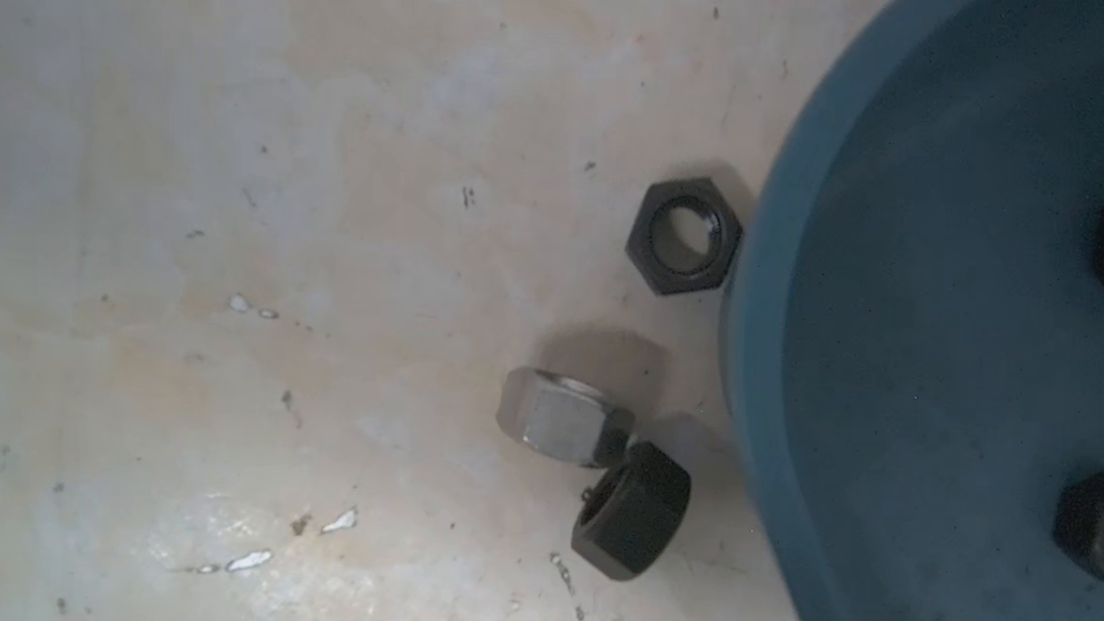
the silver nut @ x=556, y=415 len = 28mm
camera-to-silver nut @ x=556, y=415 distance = 135mm
